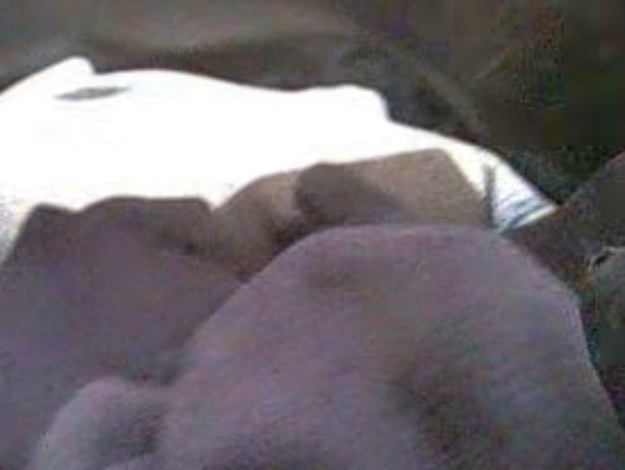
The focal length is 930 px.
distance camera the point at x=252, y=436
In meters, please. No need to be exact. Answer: The z-distance from the camera to the point at x=252, y=436 is 0.14 m.
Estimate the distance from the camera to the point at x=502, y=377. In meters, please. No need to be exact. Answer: As far as I can tell, the point at x=502, y=377 is 0.12 m from the camera.
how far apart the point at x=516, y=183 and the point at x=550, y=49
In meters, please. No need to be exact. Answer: The estimated distance from the point at x=550, y=49 to the point at x=516, y=183 is 0.05 m.
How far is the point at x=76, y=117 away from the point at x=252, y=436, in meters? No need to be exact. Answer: distance from the point at x=76, y=117 to the point at x=252, y=436 is roughly 0.19 m
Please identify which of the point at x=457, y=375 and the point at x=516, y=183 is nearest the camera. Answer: The nearer to the camera, of the point at x=457, y=375 and the point at x=516, y=183, is the point at x=457, y=375.
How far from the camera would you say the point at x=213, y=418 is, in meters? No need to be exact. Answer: Along the camera's viewing axis, the point at x=213, y=418 is 0.14 m out.
